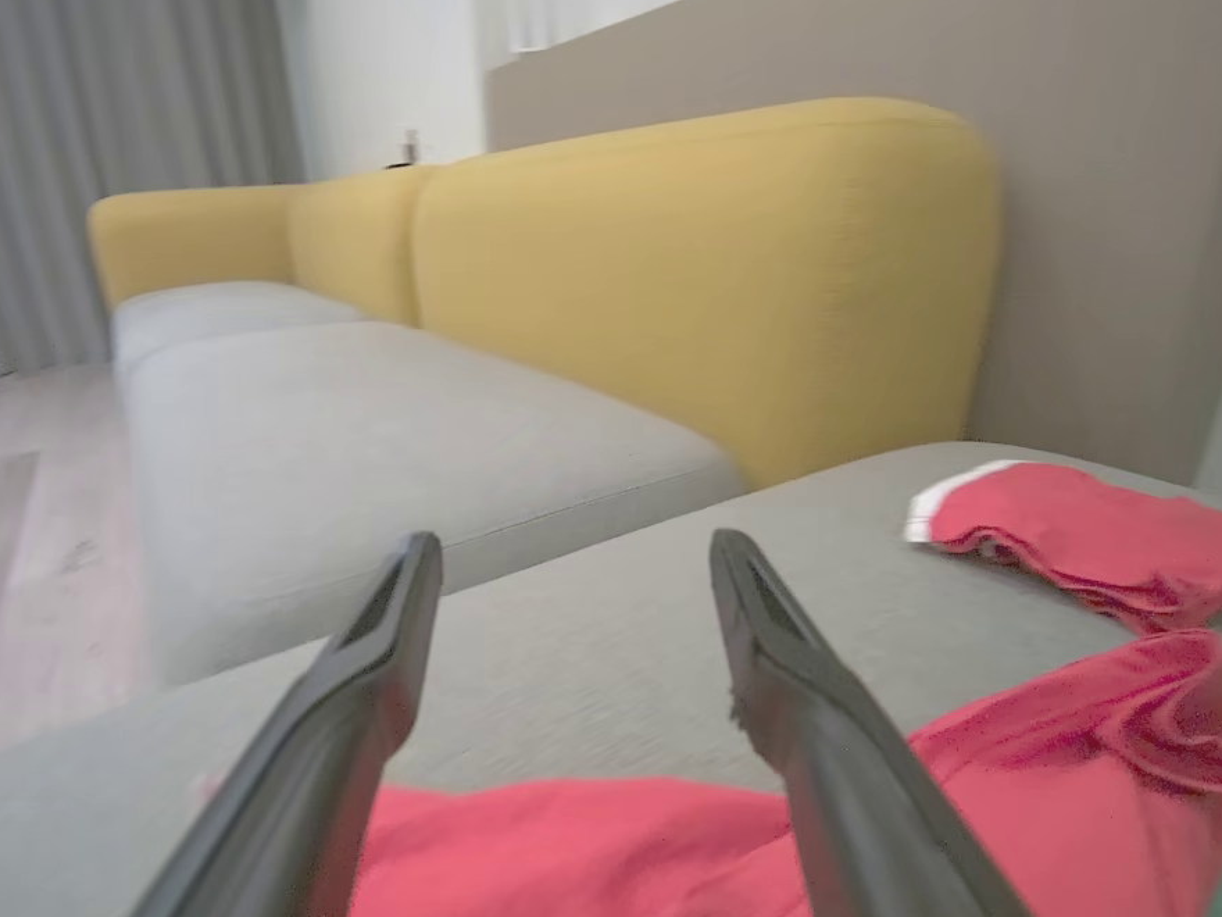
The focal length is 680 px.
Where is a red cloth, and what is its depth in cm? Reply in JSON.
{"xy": [1157, 559], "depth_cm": 33.6}
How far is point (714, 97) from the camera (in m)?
1.094
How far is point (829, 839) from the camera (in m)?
0.066
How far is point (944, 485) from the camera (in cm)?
42.1
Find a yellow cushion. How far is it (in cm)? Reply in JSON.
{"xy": [724, 263], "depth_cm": 74.0}
